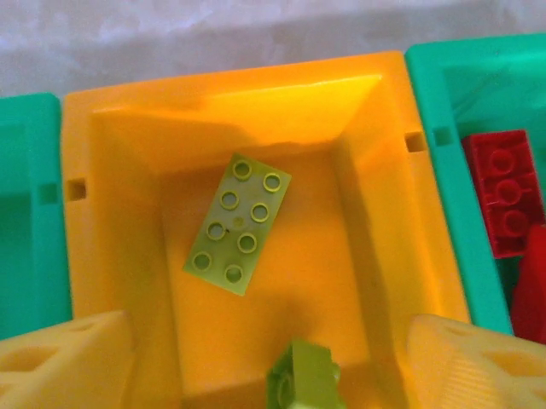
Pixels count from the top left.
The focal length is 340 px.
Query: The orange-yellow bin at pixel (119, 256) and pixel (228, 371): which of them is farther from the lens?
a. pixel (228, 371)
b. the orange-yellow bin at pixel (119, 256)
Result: a. pixel (228, 371)
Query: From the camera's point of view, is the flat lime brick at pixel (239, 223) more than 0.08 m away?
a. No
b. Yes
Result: b. Yes
